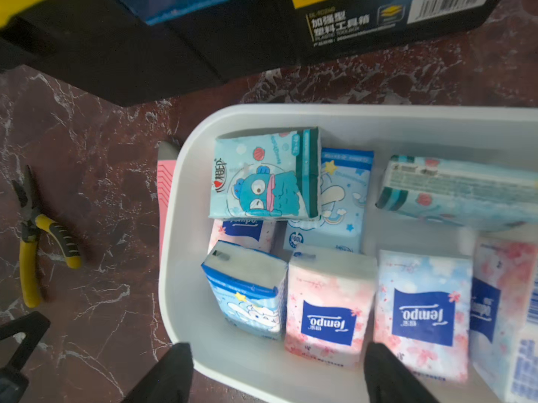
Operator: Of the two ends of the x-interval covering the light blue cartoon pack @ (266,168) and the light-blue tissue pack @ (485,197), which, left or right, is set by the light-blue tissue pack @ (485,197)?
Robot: right
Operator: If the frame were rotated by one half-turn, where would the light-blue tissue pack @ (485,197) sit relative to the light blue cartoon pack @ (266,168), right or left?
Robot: left
